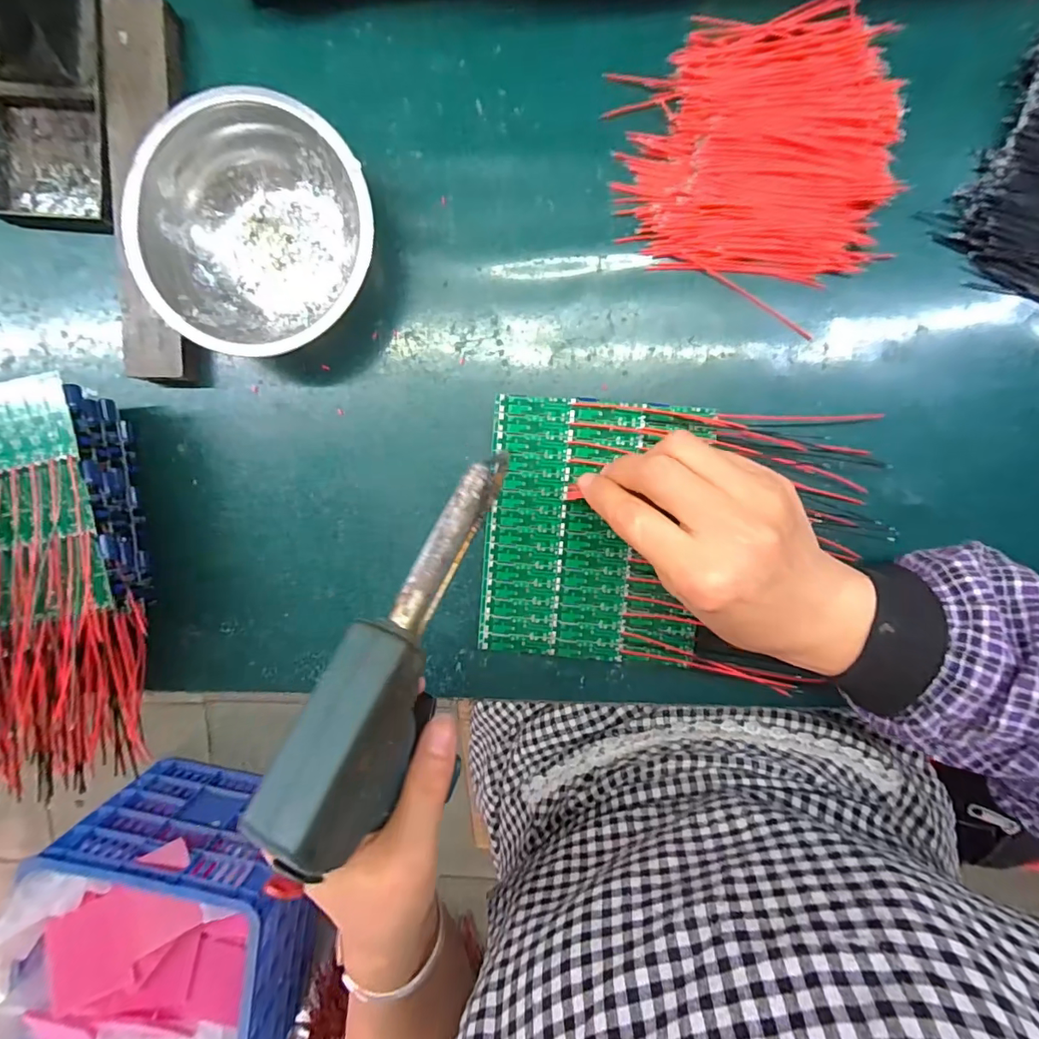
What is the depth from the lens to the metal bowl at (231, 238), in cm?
27.9
